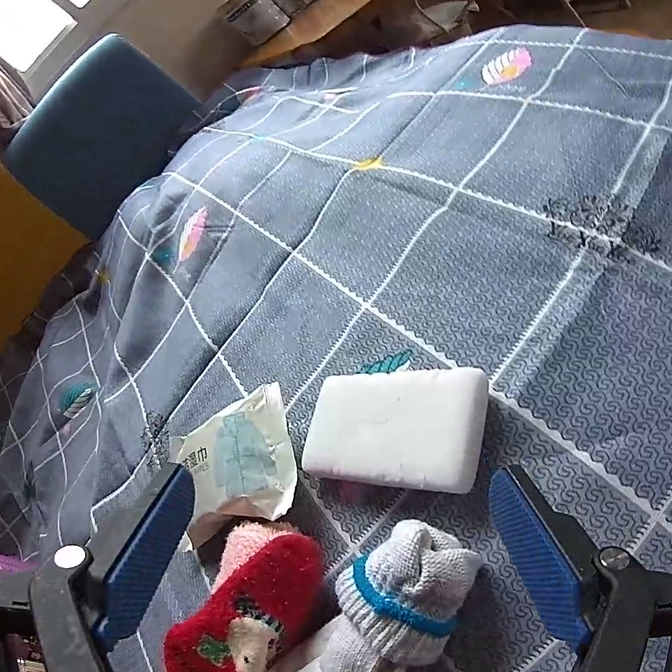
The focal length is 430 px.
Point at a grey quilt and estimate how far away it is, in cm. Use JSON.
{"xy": [659, 238], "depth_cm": 17.6}
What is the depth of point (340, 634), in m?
0.14
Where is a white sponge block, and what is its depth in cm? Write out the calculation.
Position in the image: (407, 430)
Endpoints: (388, 485), (401, 371)
Apparent size = sqrt((401 - 388)**2 + (485 - 371)**2) = 115 px
True size ~ 5.7 cm
Depth = focal length * true size / apparent size = 430 * 5.7 / 115 = 21.3 cm
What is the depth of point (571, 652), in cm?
12.1
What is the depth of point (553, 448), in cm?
17.2
